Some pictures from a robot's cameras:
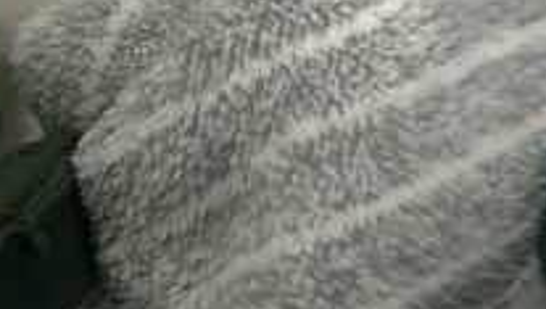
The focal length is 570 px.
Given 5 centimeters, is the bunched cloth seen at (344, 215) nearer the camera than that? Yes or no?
No.

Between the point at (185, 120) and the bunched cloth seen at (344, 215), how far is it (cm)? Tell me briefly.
Roughly 3 centimeters in a straight line.

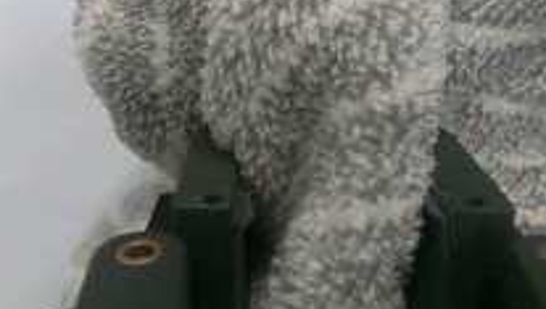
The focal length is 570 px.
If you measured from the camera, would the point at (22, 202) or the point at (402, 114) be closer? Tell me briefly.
The point at (402, 114) is closer to the camera.

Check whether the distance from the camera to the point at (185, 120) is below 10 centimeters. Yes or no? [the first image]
Yes.

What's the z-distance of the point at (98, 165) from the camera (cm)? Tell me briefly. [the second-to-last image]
Its depth is about 9 centimeters.

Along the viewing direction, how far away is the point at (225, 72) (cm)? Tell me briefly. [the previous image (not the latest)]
9 centimeters, roughly.

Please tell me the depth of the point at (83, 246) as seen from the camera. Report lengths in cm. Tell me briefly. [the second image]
I'd estimate 15 centimeters.

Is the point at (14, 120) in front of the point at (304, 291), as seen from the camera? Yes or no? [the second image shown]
No.

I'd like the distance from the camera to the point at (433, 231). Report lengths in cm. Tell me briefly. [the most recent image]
Maybe 8 centimeters.

